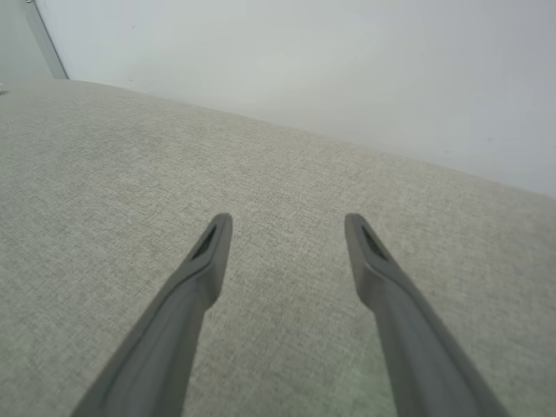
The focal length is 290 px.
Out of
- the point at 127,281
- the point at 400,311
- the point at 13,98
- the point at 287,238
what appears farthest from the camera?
the point at 13,98

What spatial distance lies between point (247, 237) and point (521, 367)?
0.440 ft

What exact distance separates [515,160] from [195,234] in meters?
0.390

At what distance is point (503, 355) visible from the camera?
0.110 meters

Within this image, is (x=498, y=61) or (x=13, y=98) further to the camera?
(x=13, y=98)

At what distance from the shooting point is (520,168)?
0.338 metres

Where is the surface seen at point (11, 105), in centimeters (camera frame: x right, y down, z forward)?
(-31.8, -12.3, 32.8)

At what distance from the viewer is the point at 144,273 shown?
5.56 inches

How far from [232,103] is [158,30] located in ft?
0.640

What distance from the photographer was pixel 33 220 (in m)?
0.170

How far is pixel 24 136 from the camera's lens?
25.8cm

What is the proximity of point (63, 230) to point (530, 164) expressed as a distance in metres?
0.469

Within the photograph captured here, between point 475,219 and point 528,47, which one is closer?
point 475,219

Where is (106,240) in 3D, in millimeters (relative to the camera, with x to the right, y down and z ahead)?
(-95, 18, 158)

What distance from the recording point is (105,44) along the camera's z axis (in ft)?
2.051

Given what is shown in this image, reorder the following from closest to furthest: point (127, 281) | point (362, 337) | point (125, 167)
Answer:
point (362, 337)
point (127, 281)
point (125, 167)

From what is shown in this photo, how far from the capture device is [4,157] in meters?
0.228

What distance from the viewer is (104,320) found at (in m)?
0.123

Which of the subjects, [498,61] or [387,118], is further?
[387,118]

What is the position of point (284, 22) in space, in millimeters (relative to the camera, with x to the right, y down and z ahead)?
(8, -262, 391)

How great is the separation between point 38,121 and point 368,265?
1.170ft

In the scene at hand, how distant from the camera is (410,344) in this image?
0.204 feet

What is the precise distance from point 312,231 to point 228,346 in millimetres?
75
